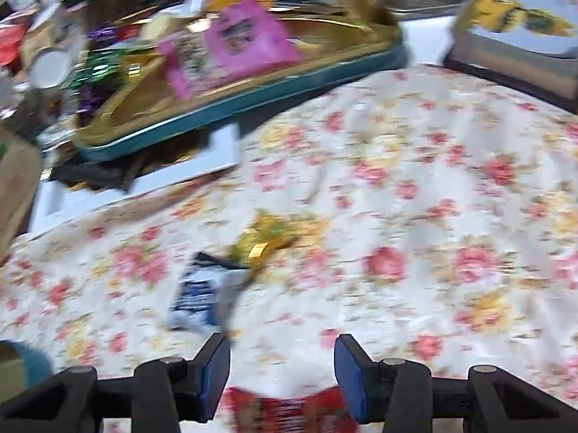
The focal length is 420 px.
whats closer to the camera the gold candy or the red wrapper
The red wrapper.
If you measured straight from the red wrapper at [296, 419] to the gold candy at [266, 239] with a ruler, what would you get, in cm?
Approx. 12.5 centimeters.
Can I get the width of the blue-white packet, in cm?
Approx. 3.8 centimeters.
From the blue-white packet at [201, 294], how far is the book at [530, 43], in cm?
Approx. 30.8 centimeters.
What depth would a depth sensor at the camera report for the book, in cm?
Approx. 25.5 centimeters.
